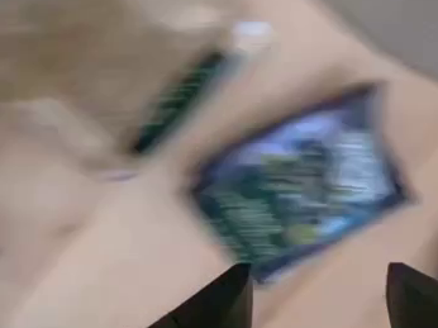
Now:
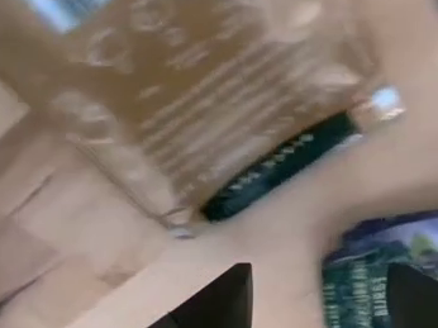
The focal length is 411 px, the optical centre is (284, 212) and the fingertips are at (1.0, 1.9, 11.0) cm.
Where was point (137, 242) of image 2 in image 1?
[78, 190]
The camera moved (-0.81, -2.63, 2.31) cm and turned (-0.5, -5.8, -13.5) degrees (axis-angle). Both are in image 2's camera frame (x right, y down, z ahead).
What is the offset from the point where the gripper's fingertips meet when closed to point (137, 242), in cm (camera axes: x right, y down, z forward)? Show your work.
In image 1: (78, 190)
Lens distortion: small
Corrected for the turn = (78, 190) rotated by (0.5, 5.8, 13.5) degrees = (138, 147)
Parallax in y = 147 - 242 = -95 px
Pixels from centre = 147 - 212 = -65 px
Depth = (focal length · move down - pixels from centre · move ahead) / parallax = (411 · (-2.63) - (-65) · 2.31) / (-95) = (-1080.93 - (-150.15)) / (-95) = -930.78 / (-95) = 9.8 cm
Right of the camera = (x - centre x) · depth / focal length = (137 - 284) · 9.8 / 411 = -3.5 cm
Down from the camera = (y - centre y) · depth / focal length = (242 - 212) · 9.8 / 411 = 0.7 cm
Offset = (right, down, depth) - fingertips = (-3.5, 0.7, 9.8) - (1.0, 1.9, 11.0) = (-4.5, -1.2, -1.2) cm
Between the fingers? maybe
